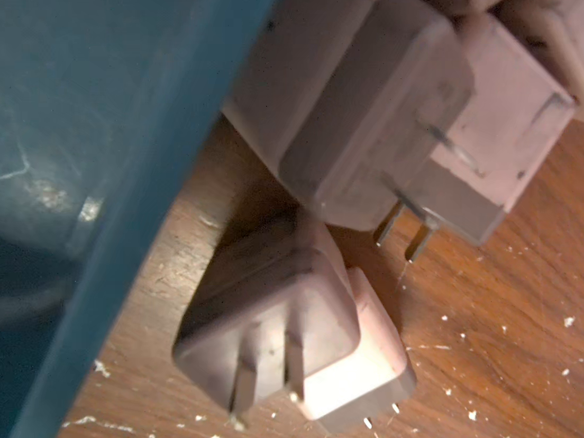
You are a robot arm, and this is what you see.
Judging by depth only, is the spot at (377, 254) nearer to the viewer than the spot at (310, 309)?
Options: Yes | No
No
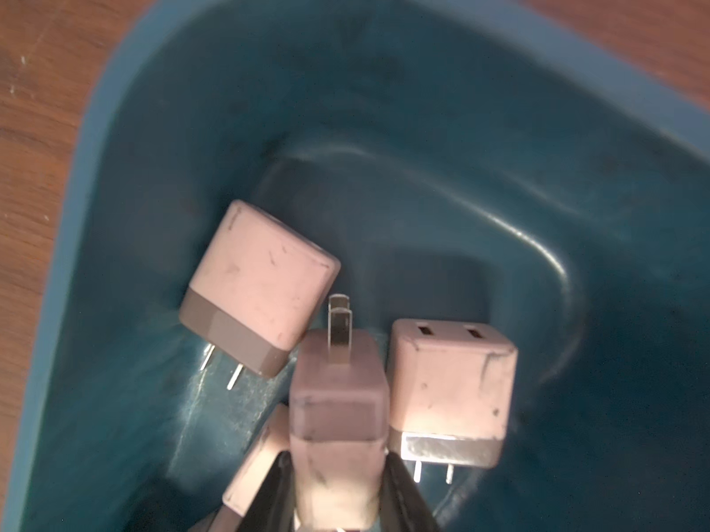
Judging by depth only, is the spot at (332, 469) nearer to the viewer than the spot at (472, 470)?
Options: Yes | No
Yes
